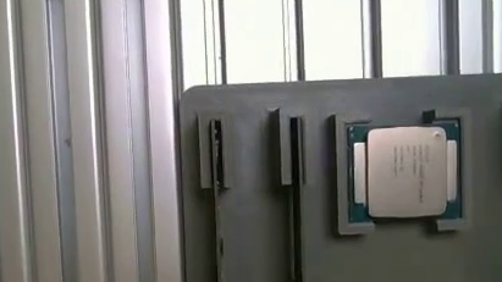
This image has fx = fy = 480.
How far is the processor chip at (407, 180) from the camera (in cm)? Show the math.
True size ~ 4.2 cm
Endpoints: (406, 127), (409, 216)
Size in pixels = sqrt((409 - 406)**2 + (216 - 127)**2) = 89 px
Depth = focal length * true size / size in pixels = 480 * 4.2 / 89 = 22.7 cm
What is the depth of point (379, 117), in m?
0.236
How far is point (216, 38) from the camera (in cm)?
24.5
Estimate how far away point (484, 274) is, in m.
0.239
